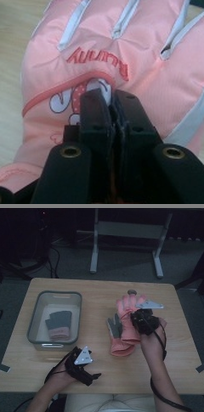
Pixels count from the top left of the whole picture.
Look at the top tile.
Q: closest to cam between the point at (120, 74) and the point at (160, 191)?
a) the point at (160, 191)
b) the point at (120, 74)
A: a) the point at (160, 191)
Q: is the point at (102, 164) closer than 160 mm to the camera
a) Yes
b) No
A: a) Yes
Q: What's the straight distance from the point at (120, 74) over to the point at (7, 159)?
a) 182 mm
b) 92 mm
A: a) 182 mm
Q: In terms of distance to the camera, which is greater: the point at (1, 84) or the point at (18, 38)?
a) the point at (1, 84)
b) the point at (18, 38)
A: b) the point at (18, 38)
